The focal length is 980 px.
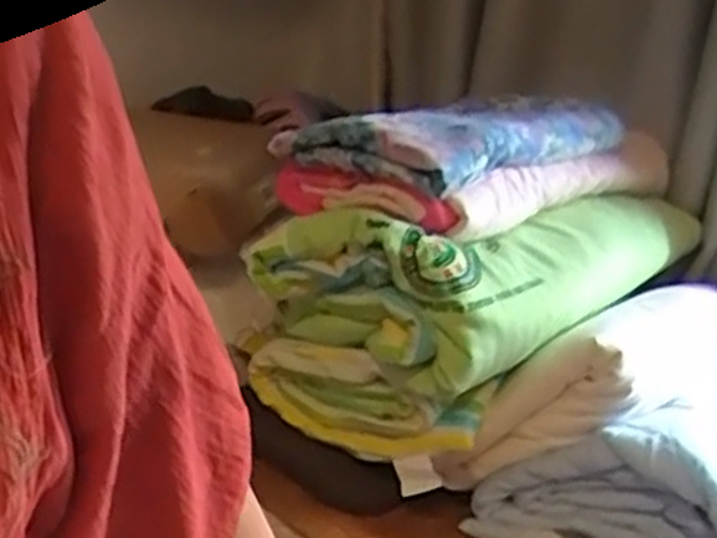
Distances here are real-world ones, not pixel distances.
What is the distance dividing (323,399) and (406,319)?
19.0cm

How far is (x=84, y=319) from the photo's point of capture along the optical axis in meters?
0.310

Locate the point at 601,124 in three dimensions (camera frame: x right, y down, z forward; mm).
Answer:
(308, -183, 1230)

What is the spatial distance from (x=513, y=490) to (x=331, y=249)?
0.318 m

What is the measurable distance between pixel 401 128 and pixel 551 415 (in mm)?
346

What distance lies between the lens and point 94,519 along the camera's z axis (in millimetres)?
352

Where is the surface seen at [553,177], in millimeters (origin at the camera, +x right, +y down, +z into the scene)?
(228, -107, 1138)

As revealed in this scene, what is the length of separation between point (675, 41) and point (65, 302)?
1307 millimetres

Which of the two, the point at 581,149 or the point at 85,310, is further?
the point at 581,149

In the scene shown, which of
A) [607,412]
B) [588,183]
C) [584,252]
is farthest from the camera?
[588,183]

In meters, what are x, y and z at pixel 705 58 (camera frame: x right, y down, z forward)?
(0.503, -0.305, 1.403)

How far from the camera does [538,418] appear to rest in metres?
1.031

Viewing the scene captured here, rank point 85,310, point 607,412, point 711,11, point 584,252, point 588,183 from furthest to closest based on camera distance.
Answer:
point 711,11 → point 588,183 → point 584,252 → point 607,412 → point 85,310

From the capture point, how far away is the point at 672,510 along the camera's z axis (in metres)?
0.941

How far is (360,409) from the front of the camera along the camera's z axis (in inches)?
42.91

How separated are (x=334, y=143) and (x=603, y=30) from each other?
585 millimetres

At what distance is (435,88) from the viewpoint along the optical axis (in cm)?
153.6

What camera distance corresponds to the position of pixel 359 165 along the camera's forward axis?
1.042 metres

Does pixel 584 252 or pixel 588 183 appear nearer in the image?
pixel 584 252

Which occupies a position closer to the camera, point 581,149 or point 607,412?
point 607,412

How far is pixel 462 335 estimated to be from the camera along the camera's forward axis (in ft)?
3.159

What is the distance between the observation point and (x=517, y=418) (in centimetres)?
104.1

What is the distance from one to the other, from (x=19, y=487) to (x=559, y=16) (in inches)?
51.79
